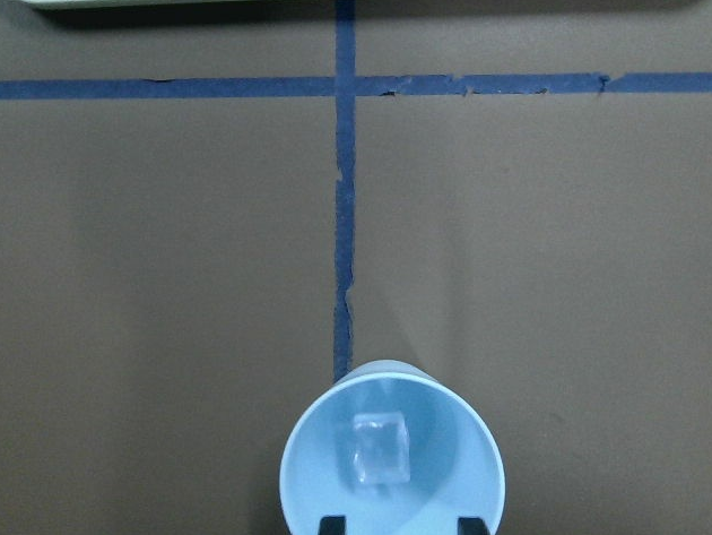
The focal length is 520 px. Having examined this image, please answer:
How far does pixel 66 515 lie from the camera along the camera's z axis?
26.9cm

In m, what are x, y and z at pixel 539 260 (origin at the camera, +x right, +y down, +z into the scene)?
(0.090, -0.003, 0.256)

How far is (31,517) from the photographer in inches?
10.62

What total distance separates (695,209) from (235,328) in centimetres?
23.3

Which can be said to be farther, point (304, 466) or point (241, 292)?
point (241, 292)

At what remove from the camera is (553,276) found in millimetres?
256

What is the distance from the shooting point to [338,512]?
0.215m

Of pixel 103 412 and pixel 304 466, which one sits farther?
pixel 103 412

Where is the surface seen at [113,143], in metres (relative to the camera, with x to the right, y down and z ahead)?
(-0.123, -0.063, 0.265)

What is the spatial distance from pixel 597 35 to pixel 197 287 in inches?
9.18

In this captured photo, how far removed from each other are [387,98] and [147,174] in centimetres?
12.6

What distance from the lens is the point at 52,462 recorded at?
26.9 centimetres

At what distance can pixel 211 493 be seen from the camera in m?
0.265

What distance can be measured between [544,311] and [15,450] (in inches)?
10.97

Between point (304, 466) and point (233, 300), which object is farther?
point (233, 300)

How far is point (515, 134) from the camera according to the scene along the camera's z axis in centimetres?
25.6

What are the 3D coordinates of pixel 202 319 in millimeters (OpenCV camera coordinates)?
(-77, 26, 264)

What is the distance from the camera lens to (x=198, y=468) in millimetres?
265

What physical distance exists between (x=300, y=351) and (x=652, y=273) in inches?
6.97

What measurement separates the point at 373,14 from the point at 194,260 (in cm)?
15.2

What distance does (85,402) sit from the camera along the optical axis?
10.54 inches
